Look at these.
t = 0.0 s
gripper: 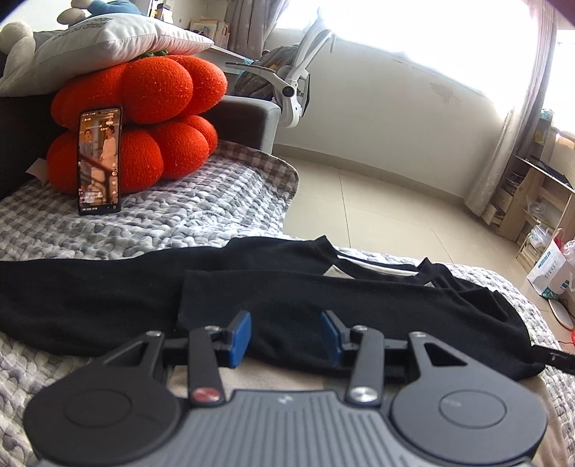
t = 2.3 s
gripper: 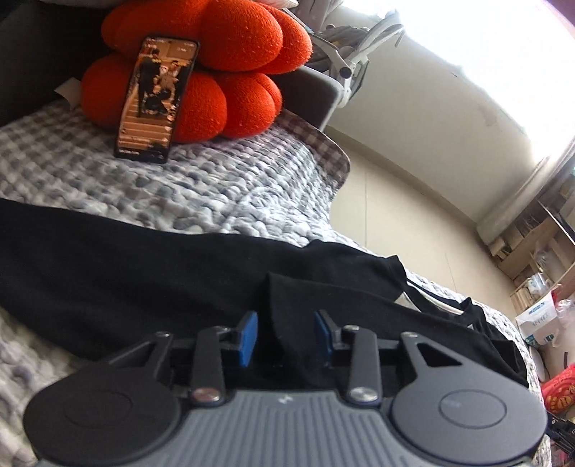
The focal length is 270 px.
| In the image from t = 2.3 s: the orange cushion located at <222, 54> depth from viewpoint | 27.5 cm |
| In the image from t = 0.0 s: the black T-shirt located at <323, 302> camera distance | 23.6 cm |
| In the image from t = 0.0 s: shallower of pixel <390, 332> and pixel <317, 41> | pixel <390, 332> |
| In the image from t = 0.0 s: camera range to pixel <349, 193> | 171.3 cm |
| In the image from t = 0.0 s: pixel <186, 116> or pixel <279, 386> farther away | pixel <186, 116> |
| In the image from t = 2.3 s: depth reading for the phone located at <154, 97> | 25.8 cm |
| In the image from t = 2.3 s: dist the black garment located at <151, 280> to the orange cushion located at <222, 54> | 29.8 cm |
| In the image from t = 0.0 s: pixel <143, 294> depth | 21.3 cm |
